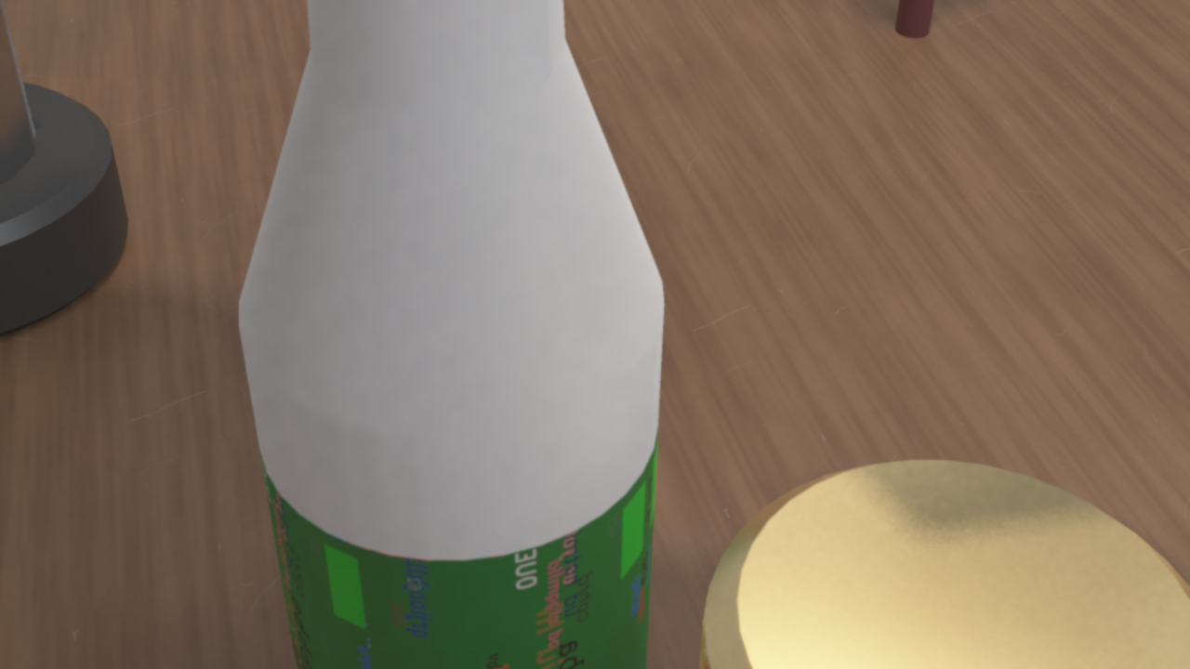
camera distance difference pixel (31, 265) vs pixel (555, 247) - 227 mm.
sensor-to-pixel (839, 650) distance - 187 mm.
pixel (67, 295) to pixel (607, 449) dist - 272 mm.
sensor-to-pixel (67, 295) distance - 432 mm.
depth at pixel (971, 475) - 212 mm.
pixel (661, 418) farther than pixel (607, 449) by - 196 mm.
